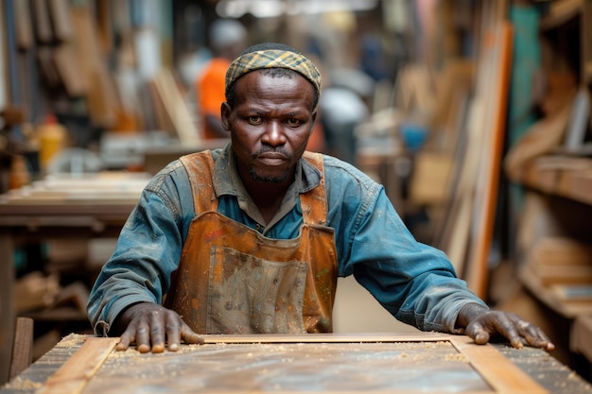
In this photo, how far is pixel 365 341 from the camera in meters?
2.12

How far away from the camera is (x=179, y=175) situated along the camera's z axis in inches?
103

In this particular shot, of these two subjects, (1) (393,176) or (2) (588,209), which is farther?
(1) (393,176)

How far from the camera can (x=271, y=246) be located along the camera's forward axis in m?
2.61

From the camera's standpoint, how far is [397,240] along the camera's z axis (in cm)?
264

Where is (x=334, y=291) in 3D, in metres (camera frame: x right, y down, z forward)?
(0.13, 0.33, 2.78)

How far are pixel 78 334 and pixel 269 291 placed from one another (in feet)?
2.19

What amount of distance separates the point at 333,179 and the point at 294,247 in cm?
30

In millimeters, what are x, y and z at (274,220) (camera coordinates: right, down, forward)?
(-71, 79, 2648)

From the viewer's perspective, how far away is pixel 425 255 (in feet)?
8.48

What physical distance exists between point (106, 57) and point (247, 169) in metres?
7.98

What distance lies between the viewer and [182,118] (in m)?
10.1

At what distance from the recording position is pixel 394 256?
2592 millimetres

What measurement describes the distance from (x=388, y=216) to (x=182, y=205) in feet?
2.27

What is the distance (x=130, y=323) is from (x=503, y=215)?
4.24 m

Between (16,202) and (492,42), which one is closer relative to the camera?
(16,202)

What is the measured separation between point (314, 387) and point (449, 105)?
7782 millimetres

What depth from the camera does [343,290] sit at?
725 centimetres

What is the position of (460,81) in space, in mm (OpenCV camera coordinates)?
(1822, -1281, 8812)

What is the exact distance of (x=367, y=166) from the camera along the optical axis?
32.9ft

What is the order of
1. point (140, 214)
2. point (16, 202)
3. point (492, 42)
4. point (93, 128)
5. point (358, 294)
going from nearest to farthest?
1. point (140, 214)
2. point (16, 202)
3. point (492, 42)
4. point (358, 294)
5. point (93, 128)

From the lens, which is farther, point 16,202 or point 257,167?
point 16,202

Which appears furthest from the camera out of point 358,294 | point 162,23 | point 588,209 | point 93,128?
point 162,23
